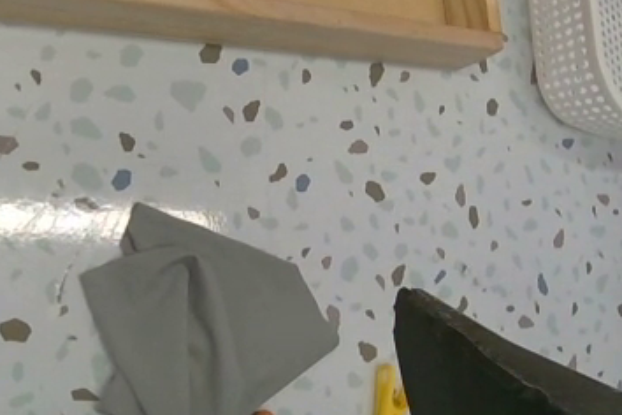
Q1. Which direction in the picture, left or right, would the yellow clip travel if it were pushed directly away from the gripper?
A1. right

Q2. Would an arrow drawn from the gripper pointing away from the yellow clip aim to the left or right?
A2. left

